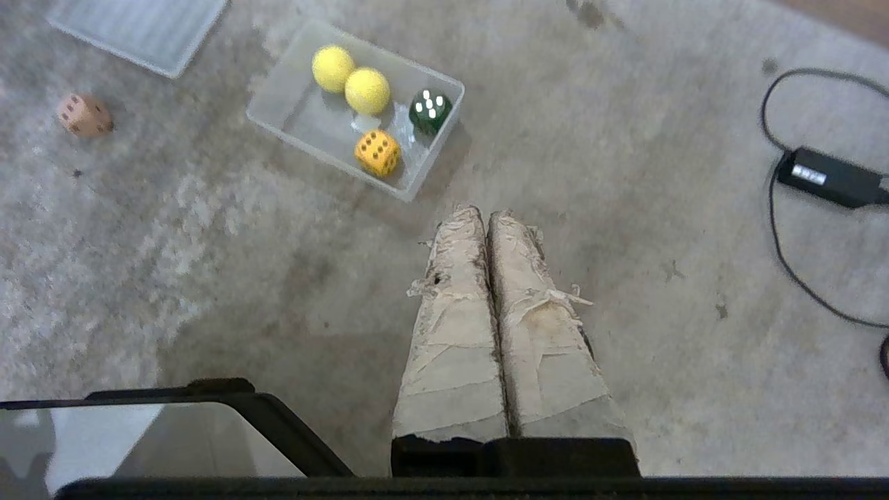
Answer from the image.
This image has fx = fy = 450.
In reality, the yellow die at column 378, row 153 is 6.7 cm wide.
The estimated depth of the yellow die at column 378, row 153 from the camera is 63.5 cm.
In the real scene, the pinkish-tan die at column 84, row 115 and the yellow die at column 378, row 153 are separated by 47.0 cm, point to point.
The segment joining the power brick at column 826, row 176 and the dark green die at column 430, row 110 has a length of 56.6 cm.
